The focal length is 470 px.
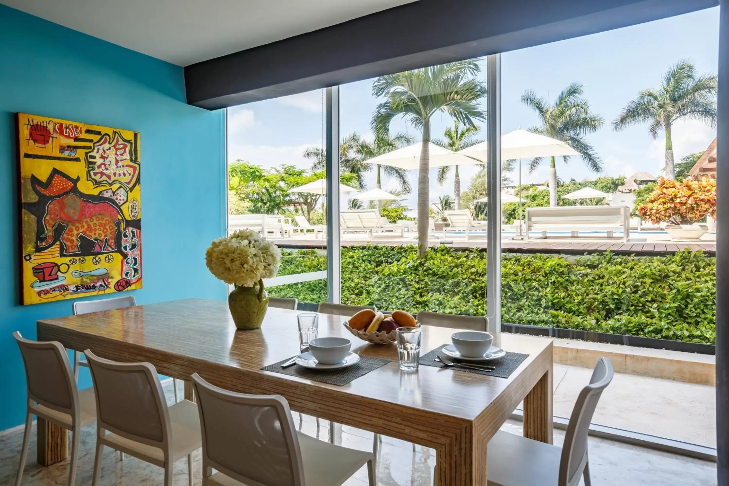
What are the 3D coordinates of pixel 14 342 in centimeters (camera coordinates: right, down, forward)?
(-228, 65, 304)

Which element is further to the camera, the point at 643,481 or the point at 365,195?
the point at 365,195

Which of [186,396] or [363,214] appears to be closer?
[186,396]

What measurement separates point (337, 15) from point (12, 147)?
2257 mm

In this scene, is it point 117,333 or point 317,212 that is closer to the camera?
point 117,333

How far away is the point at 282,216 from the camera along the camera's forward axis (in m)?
4.24

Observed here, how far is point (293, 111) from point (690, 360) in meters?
3.43

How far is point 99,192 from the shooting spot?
11.2ft

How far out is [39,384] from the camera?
2045 millimetres

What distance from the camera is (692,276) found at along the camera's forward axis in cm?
258

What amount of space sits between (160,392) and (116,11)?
2.61m

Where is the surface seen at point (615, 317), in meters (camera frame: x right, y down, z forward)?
(1.51, 0.45, 2.81)

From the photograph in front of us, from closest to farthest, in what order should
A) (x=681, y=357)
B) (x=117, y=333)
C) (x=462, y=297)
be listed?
(x=117, y=333) → (x=681, y=357) → (x=462, y=297)

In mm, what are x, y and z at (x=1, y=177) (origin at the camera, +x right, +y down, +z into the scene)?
(-2279, -408, 2930)

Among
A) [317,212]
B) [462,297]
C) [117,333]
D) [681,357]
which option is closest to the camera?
[117,333]

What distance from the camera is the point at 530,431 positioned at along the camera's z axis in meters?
1.97

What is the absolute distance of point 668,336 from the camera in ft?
8.76

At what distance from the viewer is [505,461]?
1.63 meters

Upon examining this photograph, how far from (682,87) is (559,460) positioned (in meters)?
2.16

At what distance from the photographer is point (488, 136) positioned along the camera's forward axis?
123 inches

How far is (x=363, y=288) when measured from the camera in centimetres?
378

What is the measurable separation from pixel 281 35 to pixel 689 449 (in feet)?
12.0

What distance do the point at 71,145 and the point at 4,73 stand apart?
0.55 meters
